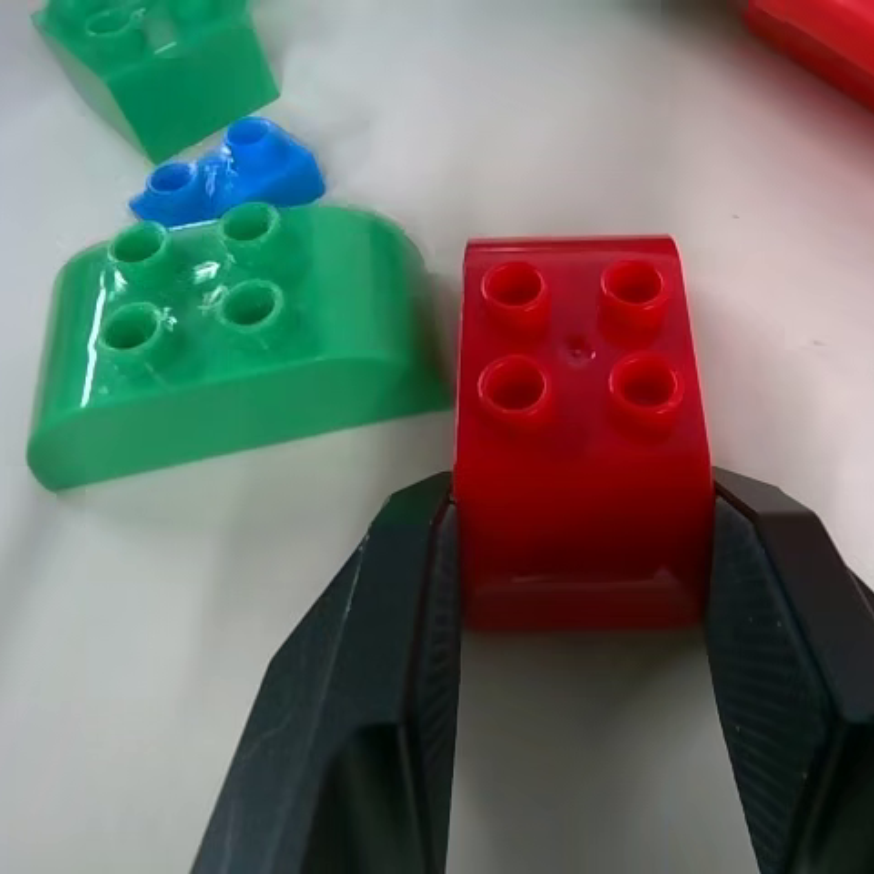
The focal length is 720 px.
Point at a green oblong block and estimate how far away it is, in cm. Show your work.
Position in the image: (226, 339)
Endpoints: (43, 369), (424, 287)
Size in pixels = √((424 − 43)² + (369 − 287)²) = 390 px
True size ≈ 5.4 cm
Distance = focal length × true size / size in pixels = 720 × 5.4 / 390 = 10.0 cm
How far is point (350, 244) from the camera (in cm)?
10.5
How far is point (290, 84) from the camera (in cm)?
15.1
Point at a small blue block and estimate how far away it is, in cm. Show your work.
Position in the image: (233, 168)
Endpoints: (144, 184), (311, 154)
Size in pixels = √((311 − 144)² + (184 − 154)²) = 170 px
True size ≈ 2.8 cm
Distance = focal length × true size / size in pixels = 720 × 2.8 / 170 = 11.9 cm
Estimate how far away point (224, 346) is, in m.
0.10
